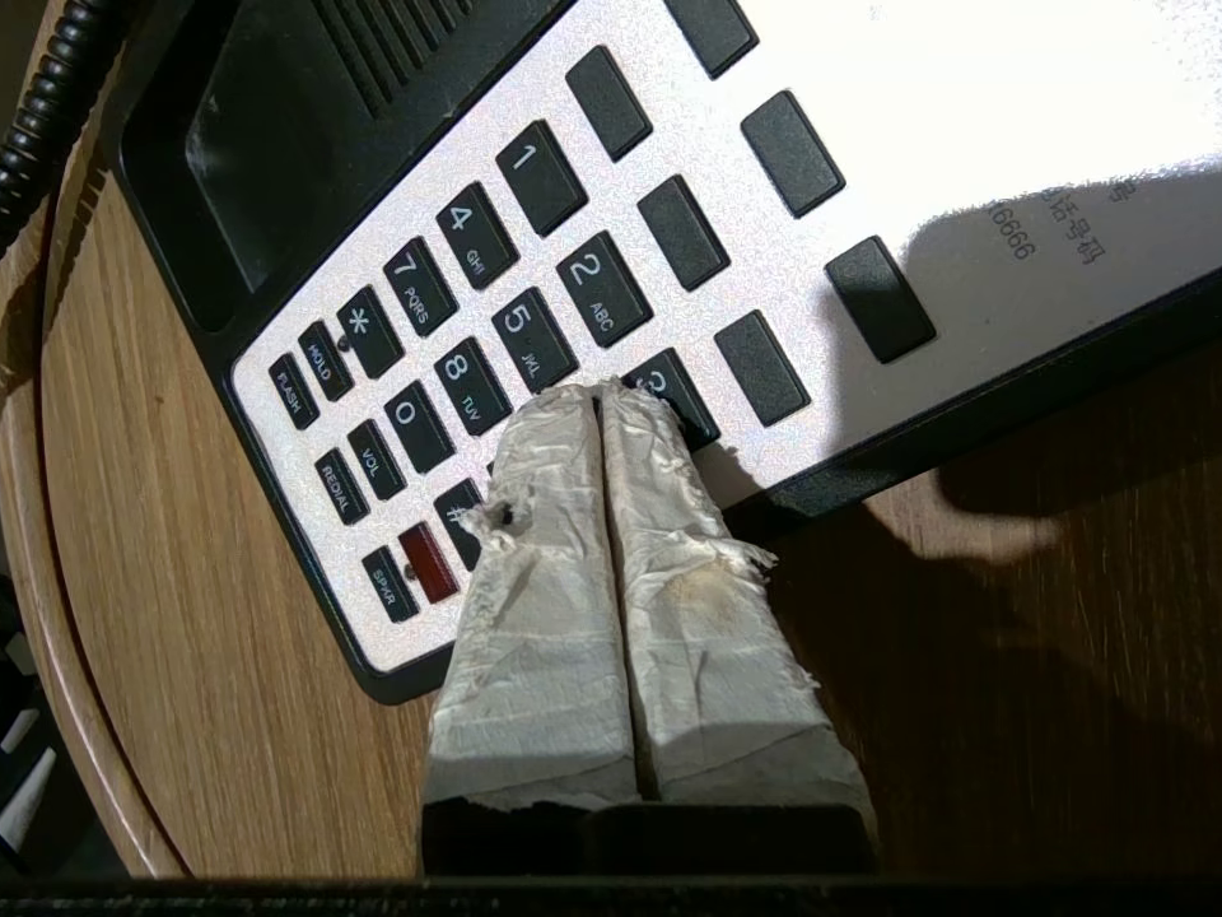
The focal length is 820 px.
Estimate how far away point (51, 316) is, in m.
0.253
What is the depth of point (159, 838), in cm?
26.2
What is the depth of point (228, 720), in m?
0.242
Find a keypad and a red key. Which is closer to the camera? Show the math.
Keypad: pixel (597, 278), depth ≈ 12.2 cm
Red key: pixel (415, 539), depth ≈ 15.5 cm
Comparison: 12.2 < 15.5
Answer: keypad
